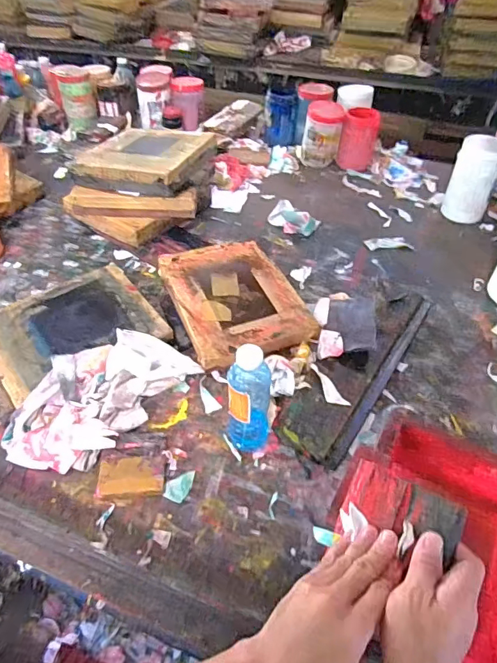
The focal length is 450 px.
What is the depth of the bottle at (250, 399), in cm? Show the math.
Opposite edges: (250, 343), (247, 454)
Real span ≈ 14.7 cm
Apparent span = sqrt((250 - 247)^2 + (454 - 343)^2) = 111 px
Depth = focal length * real span / apparent span = 450 * 14.7 / 111 = 59.6 cm
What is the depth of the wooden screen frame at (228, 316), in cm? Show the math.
Opposite edges: (218, 244), (267, 355)
Real span ≈ 22.1 cm
Apparent span = sqrt((267 - 218)^2 + (355 - 244)^2) = 121 px
Depth = focal length * real span / apparent span = 450 * 22.1 / 121 = 82.2 cm
